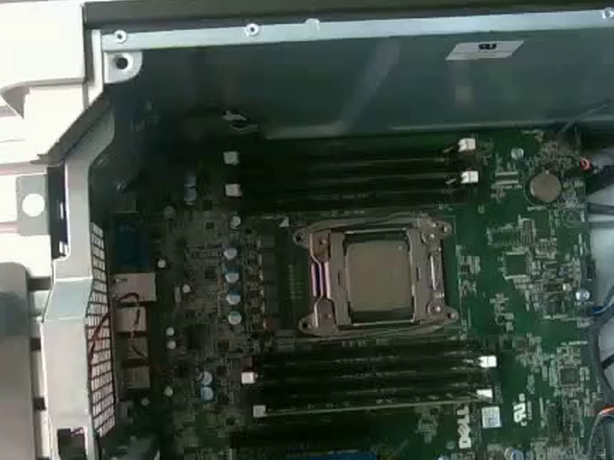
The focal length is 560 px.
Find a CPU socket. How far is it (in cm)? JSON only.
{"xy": [377, 279], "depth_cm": 35.3}
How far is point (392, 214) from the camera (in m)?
0.358
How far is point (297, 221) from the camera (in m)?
0.359
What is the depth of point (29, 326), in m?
0.370
